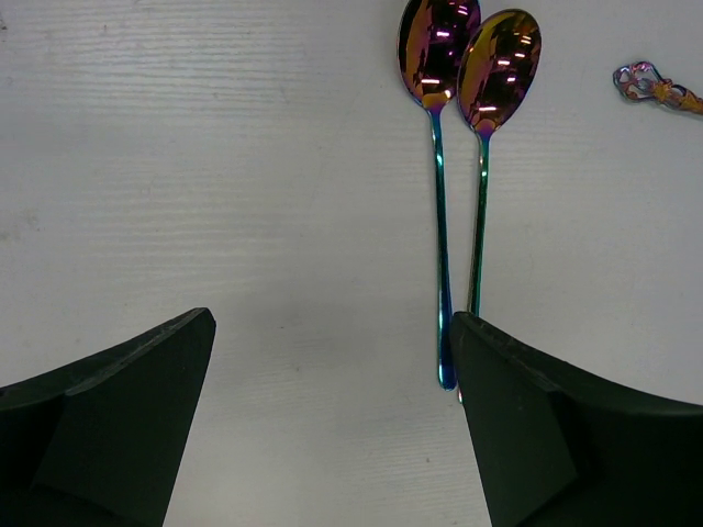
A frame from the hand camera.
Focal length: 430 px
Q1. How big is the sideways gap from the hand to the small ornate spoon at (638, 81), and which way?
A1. Right 15.7 cm

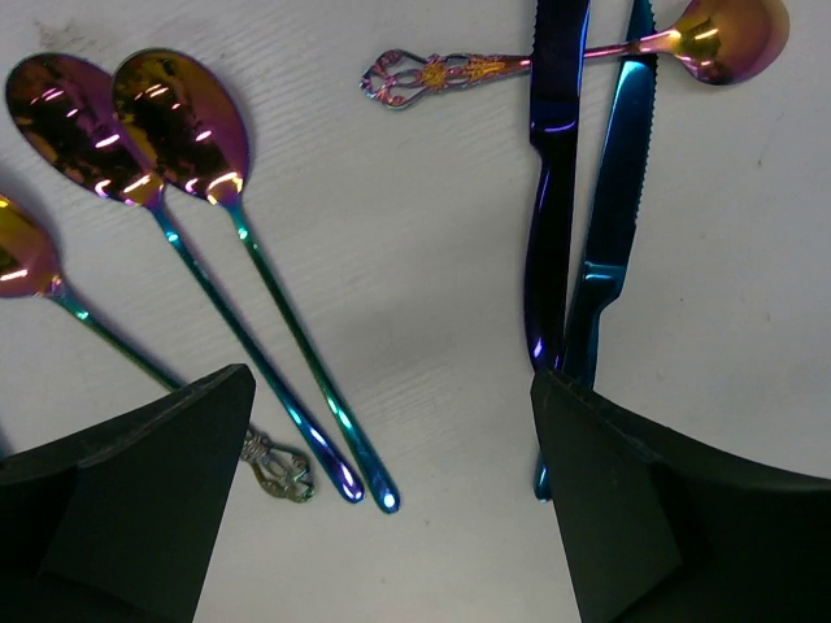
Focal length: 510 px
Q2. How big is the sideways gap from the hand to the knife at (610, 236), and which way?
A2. Right 8.8 cm

